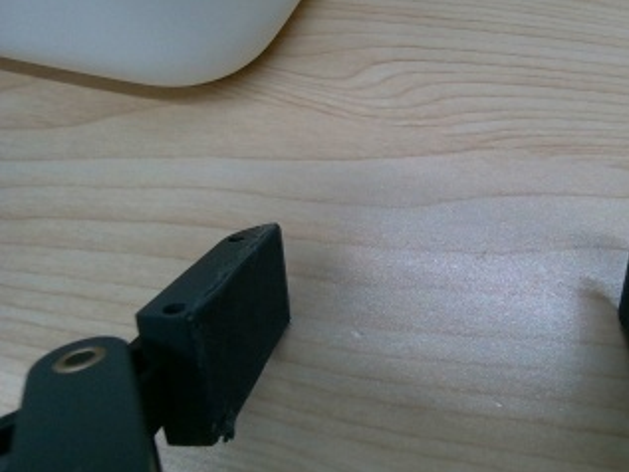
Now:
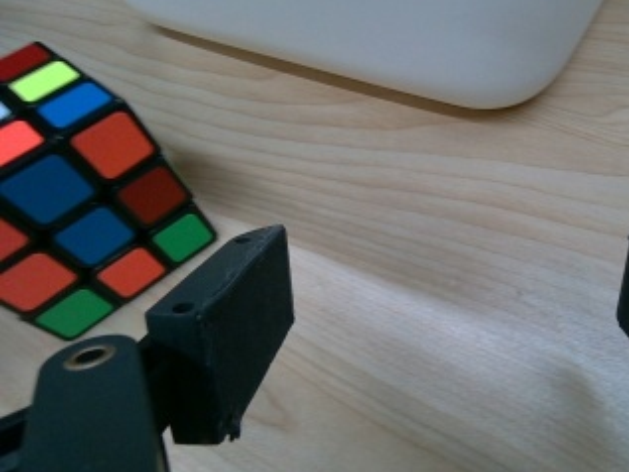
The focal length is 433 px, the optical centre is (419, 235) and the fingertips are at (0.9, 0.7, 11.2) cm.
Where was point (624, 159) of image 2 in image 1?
[368, 135]
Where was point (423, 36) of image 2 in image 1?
out of view
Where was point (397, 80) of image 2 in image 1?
[65, 58]
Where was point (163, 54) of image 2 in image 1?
out of view
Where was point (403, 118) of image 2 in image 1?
[84, 107]
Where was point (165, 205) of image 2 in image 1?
out of view
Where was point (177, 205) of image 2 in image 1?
out of view
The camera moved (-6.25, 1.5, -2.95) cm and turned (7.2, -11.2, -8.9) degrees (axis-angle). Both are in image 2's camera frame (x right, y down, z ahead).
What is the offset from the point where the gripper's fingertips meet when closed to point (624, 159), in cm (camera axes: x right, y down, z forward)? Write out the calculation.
In image 1: (368, 135)
Lens distortion: small
Corrected for the turn = (368, 135) rotated by (-7.2, 11.2, 8.9) degrees = (464, 191)
Parallax in x = 464 − 624 = -160 px
Pixels from centre = 464 − 419 = 45 px
Depth = (focal length × move right − pixels from centre × move ahead) ÷ parallax = (433 × (-6.25) − 45 × (-2.95)) ÷ (-160) = (-2706.25 − (-132.75)) ÷ (-160) = -2573.5 ÷ (-160) = 16.1 cm
Right of the camera = (x − centre x) × depth ÷ focal length = (624 − 419) × 16.1 ÷ 433 = 7.6 cm
Down from the camera = (y − centre y) × depth ÷ focal length = (159 − 235) × 16.1 ÷ 433 = -2.8 cm
From the fingertips = (right, down, depth) − fingertips = (7.6, -2.8, 16.1) − (0.9, 0.7, 11.2) = (6.7, -3.5, 4.9) cm
Would closing now pinch that exact spot? no
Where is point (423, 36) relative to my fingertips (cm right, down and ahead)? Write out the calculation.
In image 1: out of view, so can't triangulate
Estimated depth ≈ 15.2 cm
Right of the camera = (x − centre x) × depth ÷ focal length = (423 − 419) × 15.2 ÷ 433 = 0.1 cm
Down from the camera = (y − centre y) × depth ÷ focal length = (36 − 235) × 15.2 ÷ 433 = -7.0 cm
From the fingertips = (right, down, depth) − fingertips = (0.1, -7.0, 15.2) − (0.9, 0.7, 11.2) = (-0.8, -7.7, 4.0) cm
Would closing now pinch that exact spot? no
